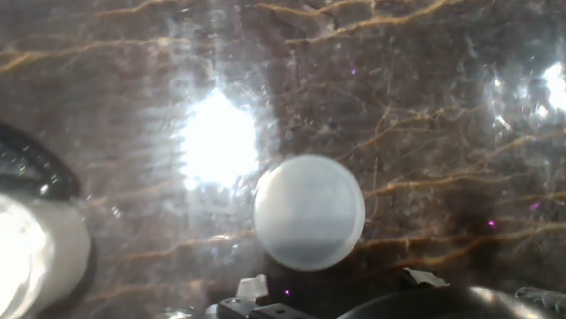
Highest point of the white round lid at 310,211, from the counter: 0.02 metres.
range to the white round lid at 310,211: 0.26 metres.
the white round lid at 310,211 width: 0.06 metres.
